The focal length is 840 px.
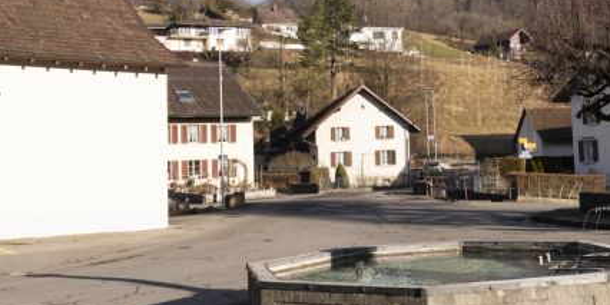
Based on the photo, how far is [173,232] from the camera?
87.5ft

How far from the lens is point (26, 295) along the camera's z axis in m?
14.7

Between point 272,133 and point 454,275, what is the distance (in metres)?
69.9

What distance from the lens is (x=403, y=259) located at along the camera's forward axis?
39.5 ft

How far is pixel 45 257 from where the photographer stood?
68.7ft

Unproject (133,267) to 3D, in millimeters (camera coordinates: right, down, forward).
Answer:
(-3552, 2407, 18399)

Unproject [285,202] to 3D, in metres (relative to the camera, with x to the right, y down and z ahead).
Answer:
(-1.00, 2.76, 46.95)

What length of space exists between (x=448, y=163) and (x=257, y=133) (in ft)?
60.1

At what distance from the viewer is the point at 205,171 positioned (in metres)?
62.1

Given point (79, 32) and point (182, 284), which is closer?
point (182, 284)

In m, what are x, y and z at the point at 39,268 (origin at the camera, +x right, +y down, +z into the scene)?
(-5.58, 2.46, 18.84)

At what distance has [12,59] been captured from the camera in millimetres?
24503

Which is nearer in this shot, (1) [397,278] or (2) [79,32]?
(1) [397,278]

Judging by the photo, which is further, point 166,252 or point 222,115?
point 222,115

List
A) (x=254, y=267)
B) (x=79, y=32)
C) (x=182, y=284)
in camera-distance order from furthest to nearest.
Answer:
(x=79, y=32), (x=182, y=284), (x=254, y=267)

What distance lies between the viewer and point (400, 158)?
230 ft

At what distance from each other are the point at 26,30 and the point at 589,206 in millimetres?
18784

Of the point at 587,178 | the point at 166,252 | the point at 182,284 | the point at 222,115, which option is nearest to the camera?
the point at 182,284

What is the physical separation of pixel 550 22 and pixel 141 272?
1771cm

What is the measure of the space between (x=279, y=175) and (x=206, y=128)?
7279 millimetres

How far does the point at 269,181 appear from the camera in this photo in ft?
214

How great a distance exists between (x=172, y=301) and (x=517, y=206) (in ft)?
81.1

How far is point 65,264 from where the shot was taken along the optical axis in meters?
19.6
